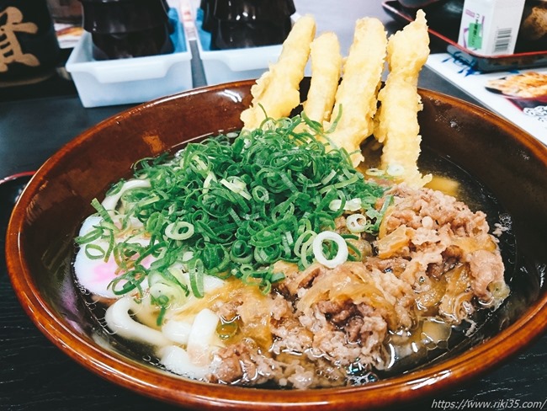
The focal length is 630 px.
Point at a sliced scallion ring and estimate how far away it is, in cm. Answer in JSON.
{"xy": [320, 249], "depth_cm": 26.1}
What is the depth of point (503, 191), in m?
0.301
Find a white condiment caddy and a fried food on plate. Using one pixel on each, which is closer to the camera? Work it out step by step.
White condiment caddy: pixel (131, 72), depth: about 43.2 cm
Fried food on plate: pixel (403, 103), depth: about 33.2 cm
Depths: 33.2 < 43.2
Answer: fried food on plate
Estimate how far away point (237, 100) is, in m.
0.360
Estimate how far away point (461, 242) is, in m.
0.263
